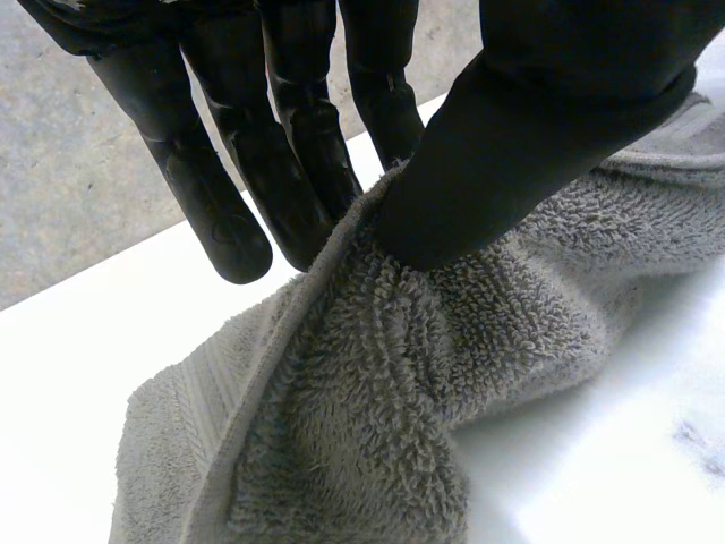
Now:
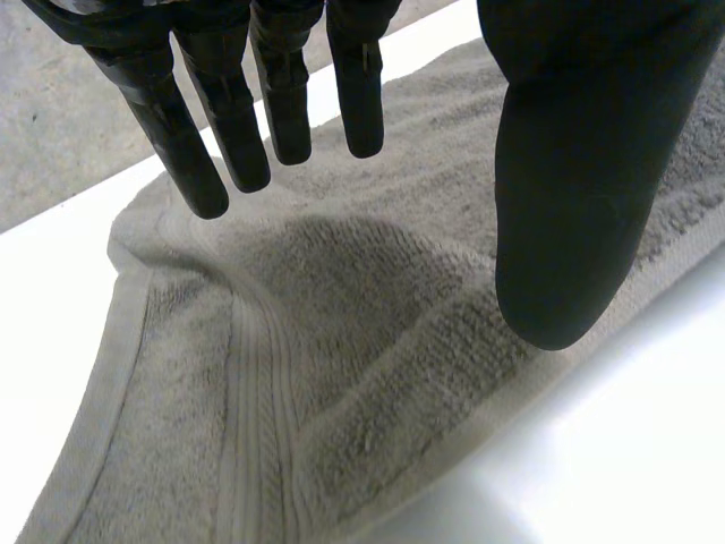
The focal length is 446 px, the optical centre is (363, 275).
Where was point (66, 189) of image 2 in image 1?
[110, 248]
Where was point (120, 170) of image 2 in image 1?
[159, 231]
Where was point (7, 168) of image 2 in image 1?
[62, 229]
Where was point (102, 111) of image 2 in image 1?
[148, 180]
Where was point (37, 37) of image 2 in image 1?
[99, 120]
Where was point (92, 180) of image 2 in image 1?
[134, 240]
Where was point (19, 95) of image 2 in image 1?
[80, 168]
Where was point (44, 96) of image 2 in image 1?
[100, 168]
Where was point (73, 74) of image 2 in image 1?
[126, 149]
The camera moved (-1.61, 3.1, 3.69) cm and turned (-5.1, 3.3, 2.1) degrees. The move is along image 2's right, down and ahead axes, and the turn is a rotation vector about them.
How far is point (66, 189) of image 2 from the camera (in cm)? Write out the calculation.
Same point in image 1: (110, 248)
Lens distortion: small
With the camera's turn undone = (110, 248) rotated by (5.1, -3.3, -2.1) degrees = (71, 216)
Parallax in y = 216 − 189 = 27 px
Pixels from centre = 216 − 275 = -59 px
Depth = (focal length × move down − pixels from centre × move ahead) ÷ parallax = (446 × 3.1 − (-59) × 3.69) ÷ 27 = (1382.6 − (-217.71)) ÷ 27 = 1600.31 ÷ 27 = 59.3 cm
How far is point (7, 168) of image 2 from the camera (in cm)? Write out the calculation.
Same point in image 1: (62, 229)
Lens distortion: small
With the camera's turn undone = (62, 229) rotated by (5.1, -3.3, -2.1) degrees = (17, 198)
Parallax in y = 198 − 168 = 30 px
Pixels from centre = 198 − 275 = -77 px
Depth = (focal length × move down − pixels from centre × move ahead) ÷ parallax = (446 × 3.1 − (-77) × 3.69) ÷ 30 = (1382.6 − (-284.13)) ÷ 30 = 1666.73 ÷ 30 = 55.6 cm
